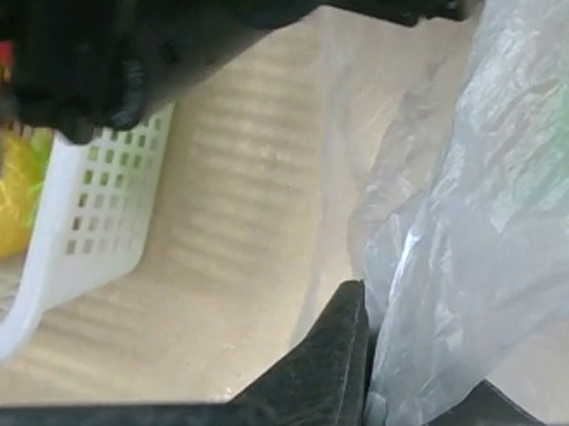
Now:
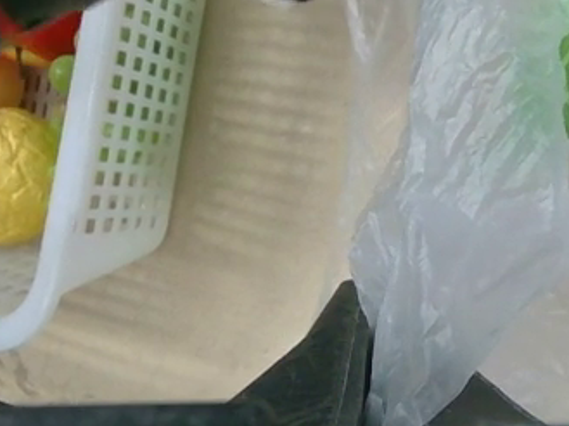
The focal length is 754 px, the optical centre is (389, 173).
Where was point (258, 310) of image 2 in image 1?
[232, 334]
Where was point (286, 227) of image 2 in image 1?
[263, 253]
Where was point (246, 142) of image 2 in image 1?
[226, 169]
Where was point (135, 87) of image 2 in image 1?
hidden
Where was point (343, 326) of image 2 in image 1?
on the gripper
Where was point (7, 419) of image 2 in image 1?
on the gripper
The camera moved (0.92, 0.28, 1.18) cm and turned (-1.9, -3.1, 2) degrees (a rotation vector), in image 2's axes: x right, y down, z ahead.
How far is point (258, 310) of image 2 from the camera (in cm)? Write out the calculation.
Match in image 1: (232, 334)
Lens distortion: small
With the camera's turn undone = (232, 334) rotated by (1.9, 3.1, -2) degrees = (280, 311)
Shift in x = 280 - 258 = 22 px
Pixels from centre = 280 - 389 = -109 px
Depth = (focal length * move right - pixels from centre * move ahead) / shift = (754 * 0.92 - (-109) * 1.18) / 22 = (693.68 - (-128.62)) / 22 = 822.3 / 22 = 37.4 cm
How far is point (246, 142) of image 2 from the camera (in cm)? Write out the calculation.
Match in image 1: (226, 169)
Lens distortion: small
With the camera's turn undone = (226, 169) rotated by (1.9, 3.1, -2) degrees = (268, 149)
Shift in x = 268 - 246 = 22 px
Pixels from centre = 268 - 389 = -121 px
Depth = (focal length * move right - pixels from centre * move ahead) / shift = (754 * 0.92 - (-121) * 1.18) / 22 = (693.68 - (-142.78)) / 22 = 836.46 / 22 = 38.0 cm
